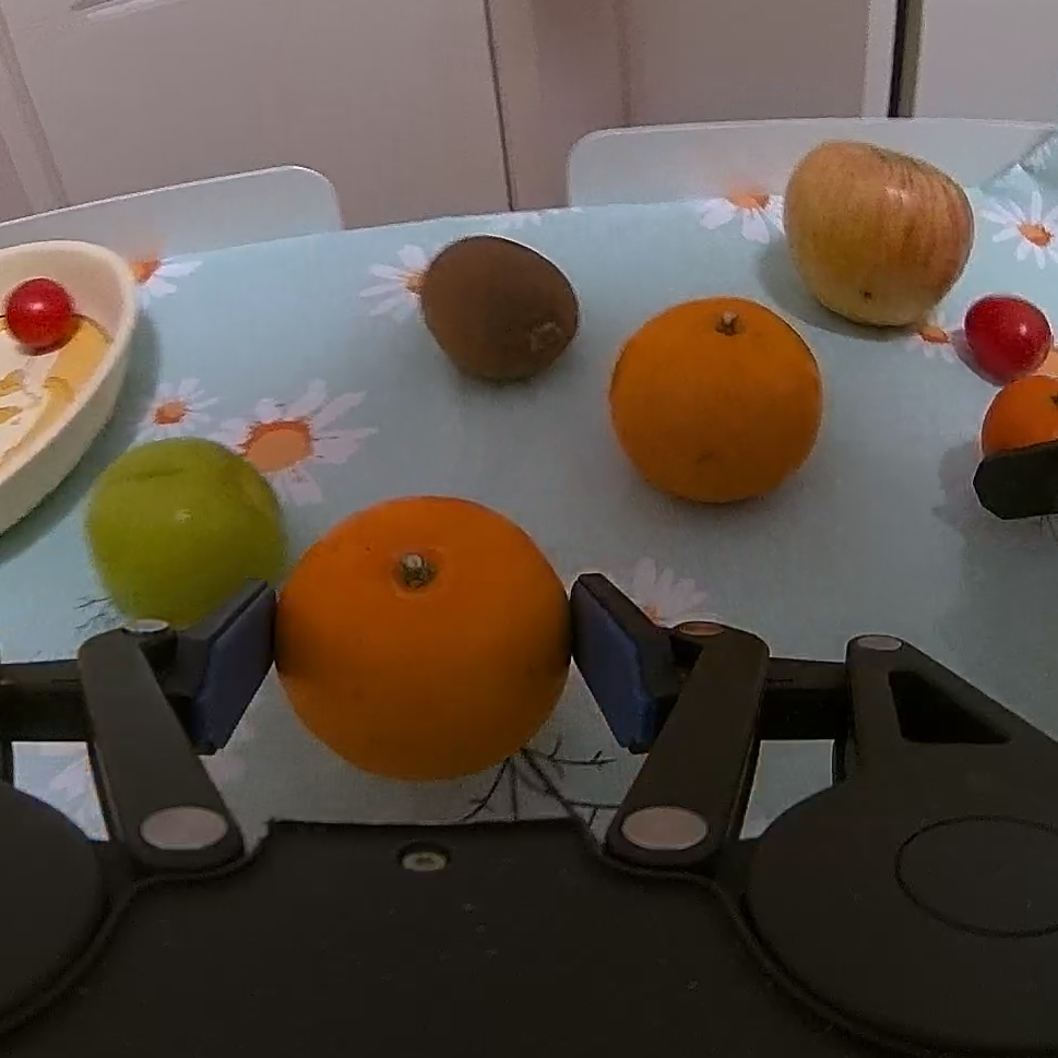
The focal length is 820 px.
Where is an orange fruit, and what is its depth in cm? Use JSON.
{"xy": [424, 618], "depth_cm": 12.8}
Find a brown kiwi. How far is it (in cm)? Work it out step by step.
Location: (502, 312)
Edges: (448, 355), (545, 258)
Span in the image = √((545 − 448)² + (355 − 258)²) = 137 px
Real span ≈ 4.6 cm
Depth = focal length × real span / span in the image = 820 × 4.6 / 137 = 27.5 cm
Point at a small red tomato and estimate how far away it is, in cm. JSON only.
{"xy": [1007, 332], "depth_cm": 22.6}
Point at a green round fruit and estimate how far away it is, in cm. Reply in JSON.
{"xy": [181, 520], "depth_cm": 18.7}
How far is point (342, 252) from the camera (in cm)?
35.1
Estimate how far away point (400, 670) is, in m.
0.125
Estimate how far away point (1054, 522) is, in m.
0.188
